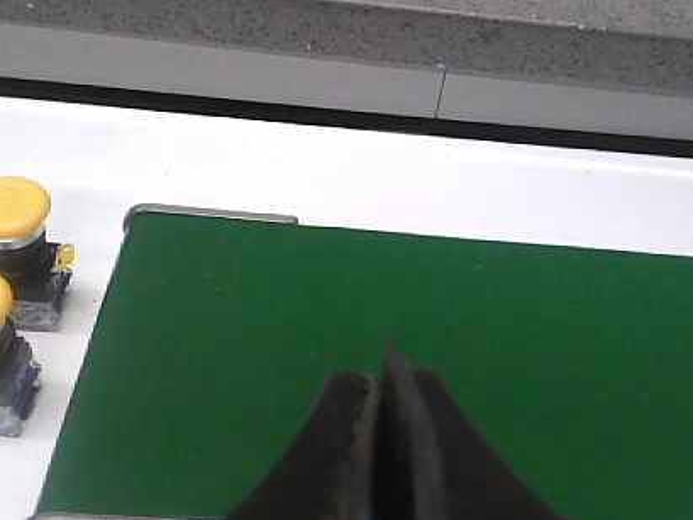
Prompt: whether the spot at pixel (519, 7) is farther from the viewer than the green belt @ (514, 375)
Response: yes

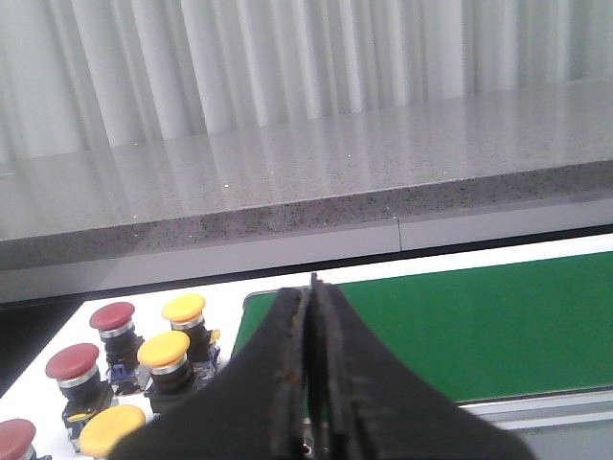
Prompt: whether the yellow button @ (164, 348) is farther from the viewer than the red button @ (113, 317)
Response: no

